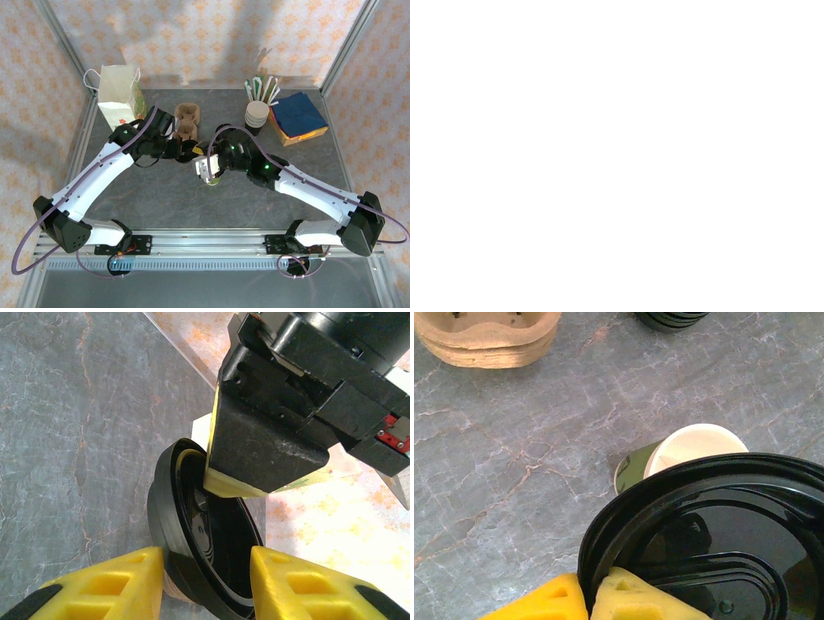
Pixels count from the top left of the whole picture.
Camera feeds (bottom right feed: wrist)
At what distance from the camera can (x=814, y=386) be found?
1.376 ft

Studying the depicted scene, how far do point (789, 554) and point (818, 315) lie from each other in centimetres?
43.0

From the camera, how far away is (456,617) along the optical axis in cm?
27.3

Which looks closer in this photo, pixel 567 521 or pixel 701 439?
pixel 701 439

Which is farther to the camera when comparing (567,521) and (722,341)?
(722,341)

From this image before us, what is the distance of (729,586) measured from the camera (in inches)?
4.22

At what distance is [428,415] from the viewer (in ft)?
0.879

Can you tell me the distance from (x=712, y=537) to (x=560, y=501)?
0.220m

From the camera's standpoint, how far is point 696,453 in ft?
0.817

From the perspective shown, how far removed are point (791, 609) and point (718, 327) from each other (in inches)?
13.21

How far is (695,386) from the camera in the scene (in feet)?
1.183

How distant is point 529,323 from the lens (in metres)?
0.247

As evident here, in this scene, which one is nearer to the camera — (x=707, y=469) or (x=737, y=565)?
(x=707, y=469)

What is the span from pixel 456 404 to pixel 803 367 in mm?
398

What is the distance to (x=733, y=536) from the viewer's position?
0.341ft

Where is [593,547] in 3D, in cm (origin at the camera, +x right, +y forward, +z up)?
(-0.7, 8.4, -2.1)

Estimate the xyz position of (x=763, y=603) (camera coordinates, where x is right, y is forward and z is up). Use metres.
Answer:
(0.047, 0.110, -0.045)
